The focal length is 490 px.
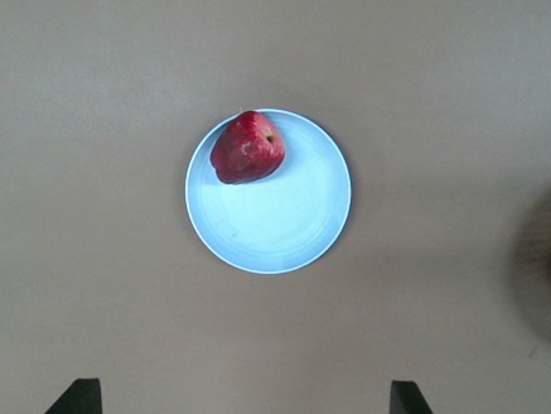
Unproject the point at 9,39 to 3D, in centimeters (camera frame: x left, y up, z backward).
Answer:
(32.1, 20.1, -59.3)

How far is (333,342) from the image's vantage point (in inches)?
25.09

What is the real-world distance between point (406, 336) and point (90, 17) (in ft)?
1.827

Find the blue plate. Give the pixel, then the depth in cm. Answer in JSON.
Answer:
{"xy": [279, 212], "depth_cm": 60.8}

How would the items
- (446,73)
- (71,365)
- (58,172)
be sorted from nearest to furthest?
(446,73), (58,172), (71,365)

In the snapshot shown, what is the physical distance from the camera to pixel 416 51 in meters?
0.576

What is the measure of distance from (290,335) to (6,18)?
1.717 ft

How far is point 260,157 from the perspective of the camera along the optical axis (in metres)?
0.529

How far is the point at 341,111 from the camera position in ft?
1.937

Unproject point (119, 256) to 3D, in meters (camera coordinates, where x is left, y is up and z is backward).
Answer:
(0.202, -0.065, -0.630)

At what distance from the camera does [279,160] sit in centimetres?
55.0

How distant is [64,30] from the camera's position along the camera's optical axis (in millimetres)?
588

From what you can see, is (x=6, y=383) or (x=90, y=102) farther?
(x=6, y=383)

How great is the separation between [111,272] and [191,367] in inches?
6.55

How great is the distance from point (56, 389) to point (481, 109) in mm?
666

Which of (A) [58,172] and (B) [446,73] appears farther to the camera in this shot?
(A) [58,172]

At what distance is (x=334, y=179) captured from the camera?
1.940 feet

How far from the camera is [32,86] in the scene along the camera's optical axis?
0.600 metres
